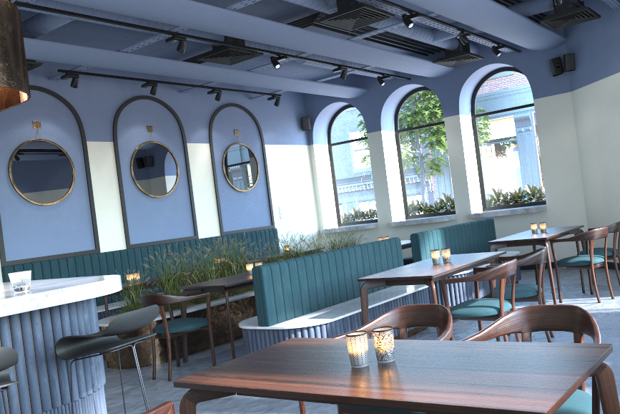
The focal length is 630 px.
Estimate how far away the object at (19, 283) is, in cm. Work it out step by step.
Edge pixels: (8, 275), (31, 275)
Real size ≈ 12.4 cm
Size in pixels = 31 − 8 = 23 px
Depth = focal length × real size ÷ size in pixels = 630 × 12.4 ÷ 23 = 339.7 cm
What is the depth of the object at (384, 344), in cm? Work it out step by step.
Edge pixels: (382, 326), (385, 363)
Real size ≈ 13.3 cm
Size in pixels = √((385 − 382)² + (363 − 326)²) = 37 px
Depth = focal length × real size ÷ size in pixels = 630 × 13.3 ÷ 37 = 226.5 cm
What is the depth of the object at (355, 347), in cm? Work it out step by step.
Edge pixels: (355, 331), (360, 368)
Real size ≈ 13.3 cm
Size in pixels = √((360 − 355)² + (368 − 331)²) = 37 px
Depth = focal length × real size ÷ size in pixels = 630 × 13.3 ÷ 37 = 226.5 cm
